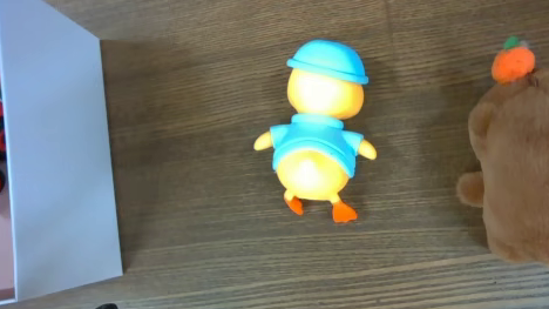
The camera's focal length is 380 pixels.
- Ranked by vertical place in the image, with rank 1 nearest the top edge, which of the blue hat at (324, 56) or the duck at (316, 148) has the higher-numbered rank?
- the duck
- Reading the picture as a north-up map, is the duck at (316, 148) further north than the blue hat at (324, 56)?
- no
